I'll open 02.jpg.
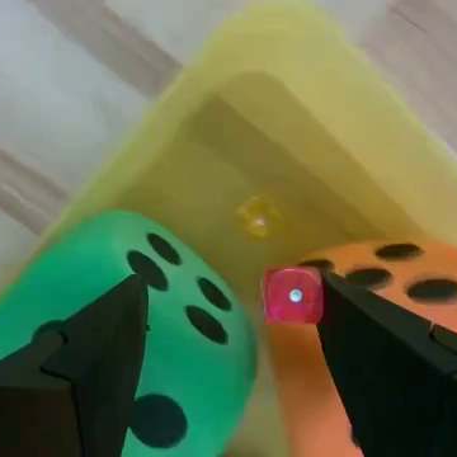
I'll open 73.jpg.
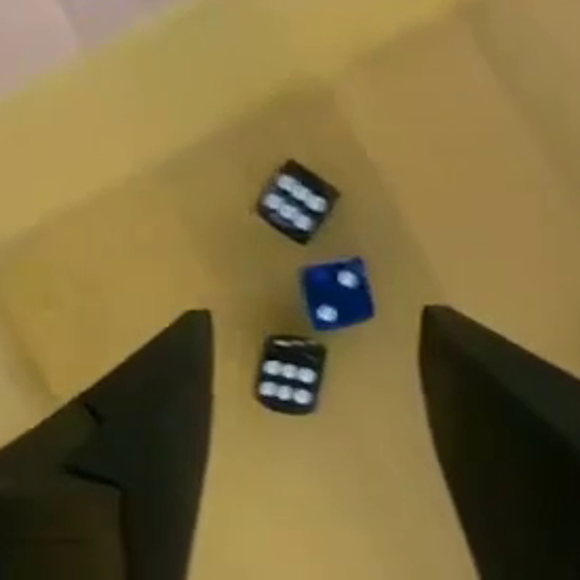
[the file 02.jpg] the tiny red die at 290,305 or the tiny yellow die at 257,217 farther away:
The tiny yellow die
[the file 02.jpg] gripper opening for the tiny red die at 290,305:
1.5 cm
